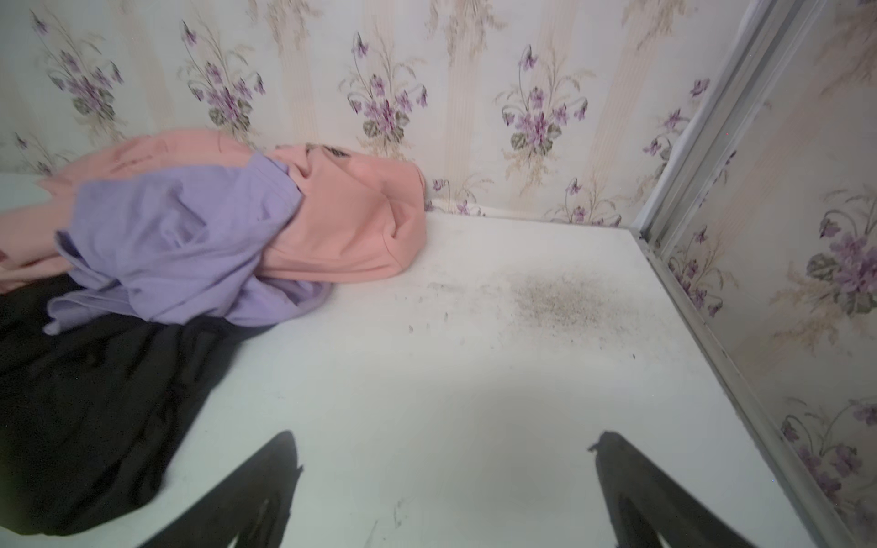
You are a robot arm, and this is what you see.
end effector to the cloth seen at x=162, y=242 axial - 20.0 centimeters.
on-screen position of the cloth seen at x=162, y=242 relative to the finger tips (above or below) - Above.
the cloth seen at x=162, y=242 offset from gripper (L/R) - Left by 25.1 centimeters.
